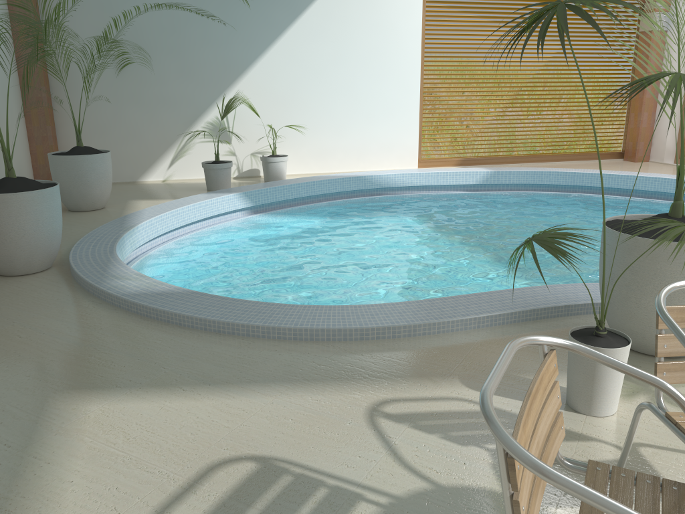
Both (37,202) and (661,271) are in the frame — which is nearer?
(661,271)

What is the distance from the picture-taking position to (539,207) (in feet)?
26.5

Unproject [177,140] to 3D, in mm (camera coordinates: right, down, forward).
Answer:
(-2412, -1698, 8676)

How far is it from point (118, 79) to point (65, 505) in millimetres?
7396

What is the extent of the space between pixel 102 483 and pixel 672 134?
10.8 meters

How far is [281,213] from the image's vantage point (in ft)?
25.6

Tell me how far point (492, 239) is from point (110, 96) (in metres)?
5.60

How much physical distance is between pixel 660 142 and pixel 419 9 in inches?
191

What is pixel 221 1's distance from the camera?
8336mm

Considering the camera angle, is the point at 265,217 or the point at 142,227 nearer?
the point at 142,227

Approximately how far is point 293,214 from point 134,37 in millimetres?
3354

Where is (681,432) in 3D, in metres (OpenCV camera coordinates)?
(1.02, 0.53, 1.78)

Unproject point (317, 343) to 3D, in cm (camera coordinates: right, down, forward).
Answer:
(-14, 48, 325)

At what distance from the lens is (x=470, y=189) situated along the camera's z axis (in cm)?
926

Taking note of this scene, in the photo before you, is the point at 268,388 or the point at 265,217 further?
the point at 265,217

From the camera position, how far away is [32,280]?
436 cm

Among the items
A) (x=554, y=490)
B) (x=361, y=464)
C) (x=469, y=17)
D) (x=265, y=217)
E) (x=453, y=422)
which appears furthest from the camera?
(x=469, y=17)

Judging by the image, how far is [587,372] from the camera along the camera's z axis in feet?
8.12

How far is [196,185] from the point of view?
27.6 feet

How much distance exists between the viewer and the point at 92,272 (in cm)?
427

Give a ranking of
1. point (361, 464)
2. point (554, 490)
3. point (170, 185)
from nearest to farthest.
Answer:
point (554, 490) → point (361, 464) → point (170, 185)

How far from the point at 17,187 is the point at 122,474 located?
2955 mm

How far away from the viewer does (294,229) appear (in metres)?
6.94
